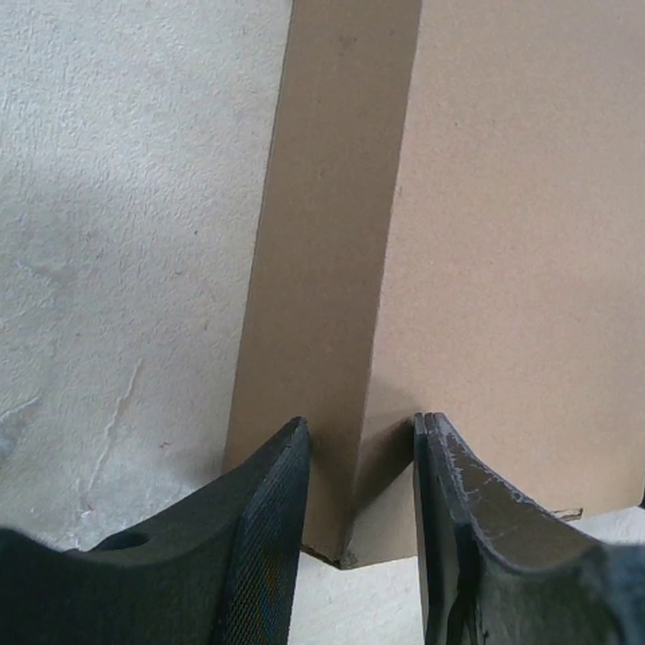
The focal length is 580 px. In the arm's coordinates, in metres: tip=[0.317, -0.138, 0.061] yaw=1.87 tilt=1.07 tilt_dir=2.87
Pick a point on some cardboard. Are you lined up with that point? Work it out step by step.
Cardboard: at (460, 265)
Spot straight below the gripper: (368, 422)
Offset right in the picture: about 0.023 m
Offset up in the picture: about 0.041 m
Picture right, in the arm's axes = (cos(yaw), sin(yaw)) = (cos(1.87), sin(1.87)) = (-0.295, 0.956)
Picture up, in the arm's axes = (-sin(yaw), cos(yaw)) = (-0.956, -0.295)
Move = offset right * picture right + offset up * picture up = 0.023 * (-0.295, 0.956) + 0.041 * (-0.956, -0.295) = (-0.046, 0.010) m
New position = tip + move = (0.317, -0.138) + (-0.046, 0.010) = (0.271, -0.128) m
Length of the move = sqrt((-0.046)^2 + 0.010^2) = 0.047 m
Lined up (within 0.02 m)? 0.047 >= 0.02, so no
